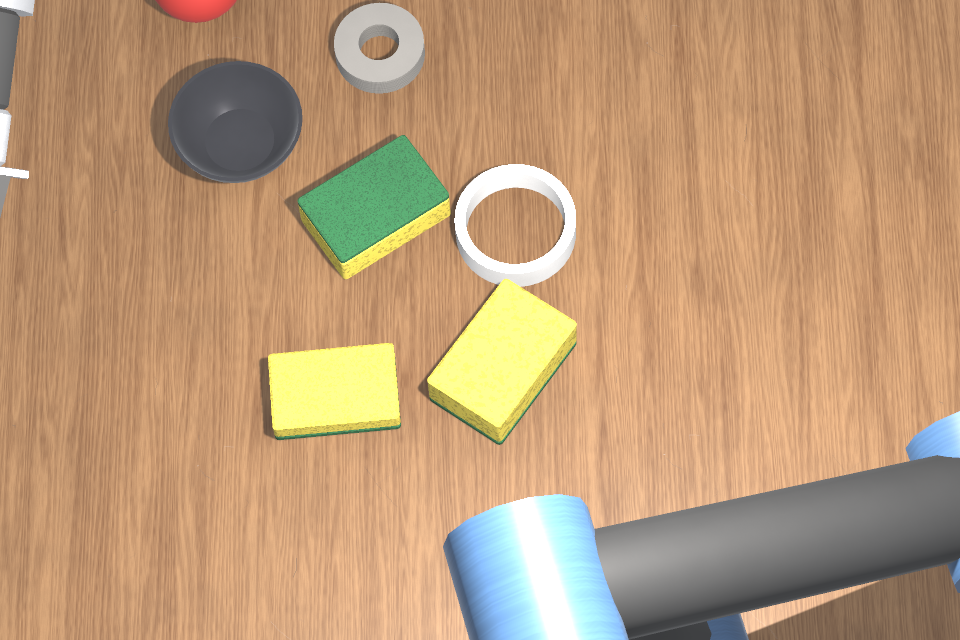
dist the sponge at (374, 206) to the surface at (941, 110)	0.45 metres
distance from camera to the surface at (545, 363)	2.20 metres
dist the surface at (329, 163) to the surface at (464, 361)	0.22 metres
